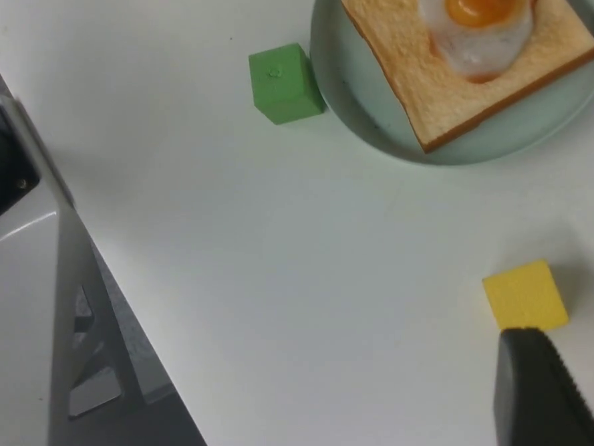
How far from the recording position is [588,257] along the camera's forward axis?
327mm

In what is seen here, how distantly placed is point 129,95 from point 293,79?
0.490 feet

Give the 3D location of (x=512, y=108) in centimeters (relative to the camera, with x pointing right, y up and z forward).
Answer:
(12.9, 6.9, 35.5)

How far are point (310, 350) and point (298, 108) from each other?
0.154 m

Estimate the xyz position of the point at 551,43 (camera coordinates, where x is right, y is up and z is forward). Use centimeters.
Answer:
(14.5, 10.3, 33.7)

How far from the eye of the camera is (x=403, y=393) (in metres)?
0.349

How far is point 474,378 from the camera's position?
0.336 metres

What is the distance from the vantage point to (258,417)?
1.243 feet

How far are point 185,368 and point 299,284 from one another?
9.4cm

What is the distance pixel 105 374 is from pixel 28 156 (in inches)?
9.23

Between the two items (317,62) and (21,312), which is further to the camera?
(21,312)

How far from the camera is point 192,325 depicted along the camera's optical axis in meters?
0.408

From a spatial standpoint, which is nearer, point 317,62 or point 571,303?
point 571,303

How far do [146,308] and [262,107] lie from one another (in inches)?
6.20

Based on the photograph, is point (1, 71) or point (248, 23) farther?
point (1, 71)

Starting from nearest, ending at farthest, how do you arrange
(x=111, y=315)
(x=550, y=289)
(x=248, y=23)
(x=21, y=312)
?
(x=550, y=289), (x=248, y=23), (x=21, y=312), (x=111, y=315)

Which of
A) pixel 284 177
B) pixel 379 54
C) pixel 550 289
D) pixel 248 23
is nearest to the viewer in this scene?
pixel 550 289

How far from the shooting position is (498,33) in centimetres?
34.3

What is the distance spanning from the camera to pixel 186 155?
0.435 meters

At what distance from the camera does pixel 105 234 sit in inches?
17.58

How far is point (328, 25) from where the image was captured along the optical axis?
39.9 centimetres

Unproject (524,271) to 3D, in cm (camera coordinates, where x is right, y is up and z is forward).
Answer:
(11.8, -2.5, 30.5)

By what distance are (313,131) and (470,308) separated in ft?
0.505
